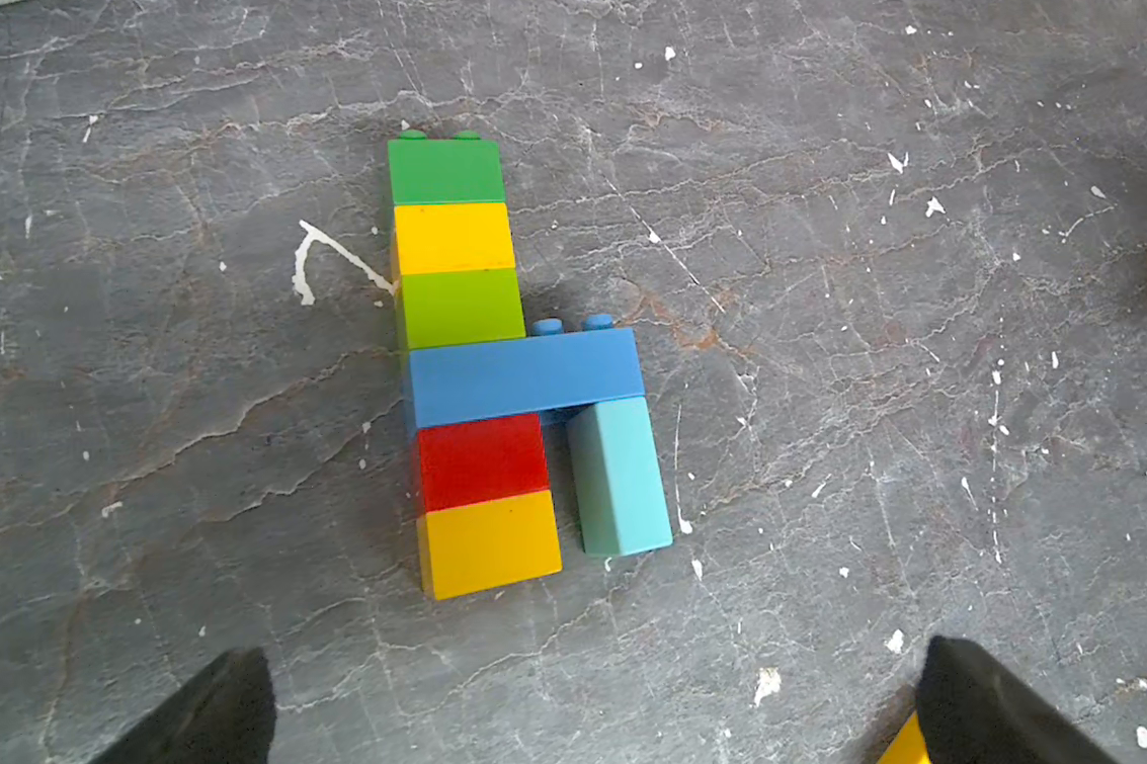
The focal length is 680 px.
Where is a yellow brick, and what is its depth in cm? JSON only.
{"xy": [488, 543], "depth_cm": 16.7}
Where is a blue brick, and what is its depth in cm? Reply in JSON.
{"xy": [616, 463], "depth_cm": 18.4}
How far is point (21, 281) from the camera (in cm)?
17.8
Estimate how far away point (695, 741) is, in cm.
19.9
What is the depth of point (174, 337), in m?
0.19
